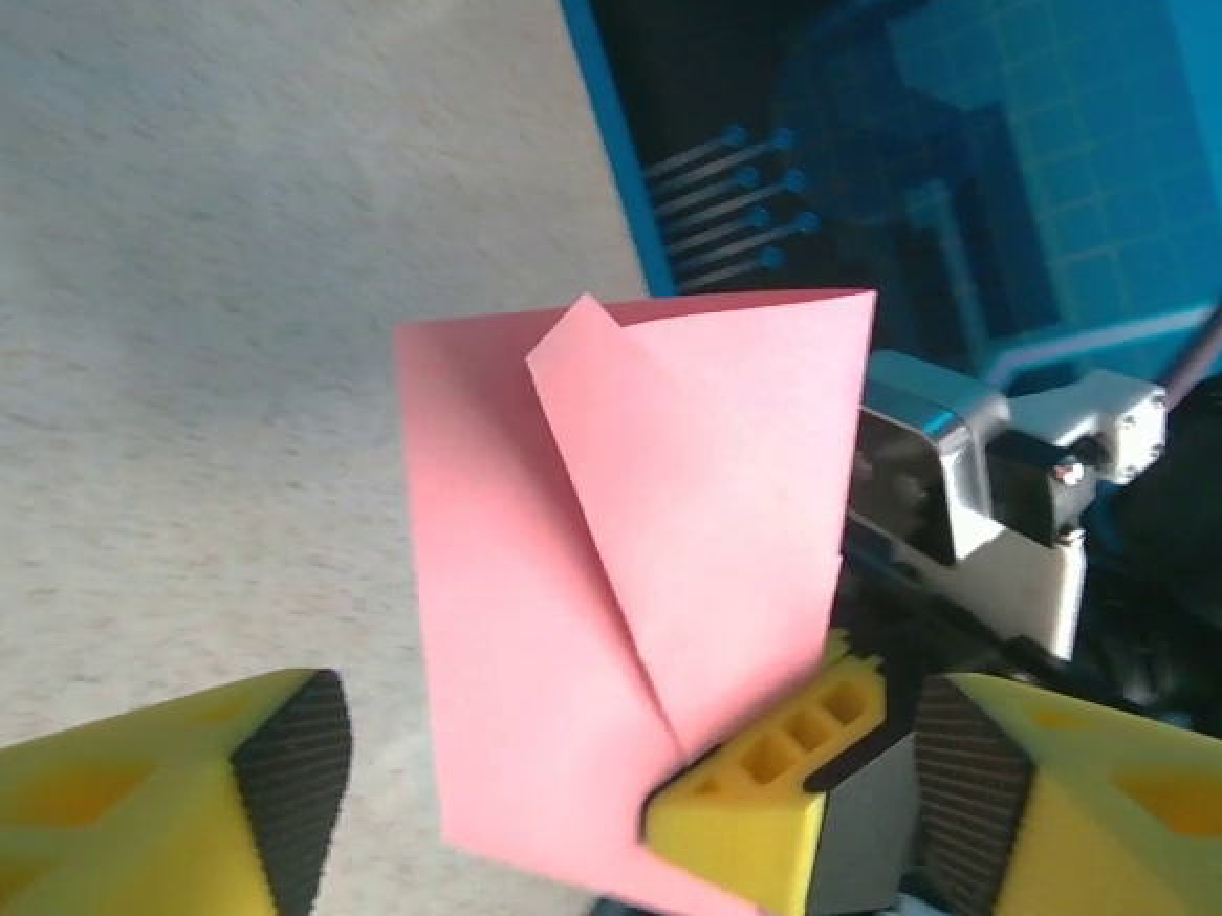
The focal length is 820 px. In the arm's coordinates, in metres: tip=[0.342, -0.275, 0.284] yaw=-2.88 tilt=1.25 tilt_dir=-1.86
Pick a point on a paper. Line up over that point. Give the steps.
Paper: at (627, 470)
Going straight down, the gripper lands: left of the picture
Error right in the picture ~ 0.026 m
Error up in the picture ~ 0.043 m
Picture right, in the arm's axes = (cos(yaw), sin(yaw)) = (cos(-2.88), sin(-2.88)) = (-0.966, -0.259)
Picture up, in the arm's axes = (-sin(yaw), cos(yaw)) = (0.259, -0.966)
Move = error right * picture right + error up * picture up = 0.026 * (-0.966, -0.259) + 0.043 * (0.259, -0.966) = (-0.014, -0.048) m
Target = tip + move = (0.342, -0.275) + (-0.014, -0.048) = (0.328, -0.323) m
Distance to move = sqrt((-0.014)**2 + (-0.048)**2) = 0.050 m
Lined up before the move (within 0.02 m)? 0.050 >= 0.02, so no
